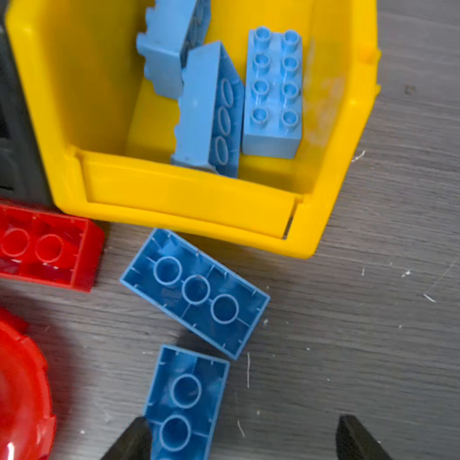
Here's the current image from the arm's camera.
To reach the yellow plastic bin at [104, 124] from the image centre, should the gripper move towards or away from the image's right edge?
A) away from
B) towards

A)

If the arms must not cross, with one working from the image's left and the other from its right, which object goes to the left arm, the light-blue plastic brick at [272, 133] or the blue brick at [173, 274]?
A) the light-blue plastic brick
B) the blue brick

B)

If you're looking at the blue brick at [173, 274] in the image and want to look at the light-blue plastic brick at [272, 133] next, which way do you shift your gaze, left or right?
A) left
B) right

B)

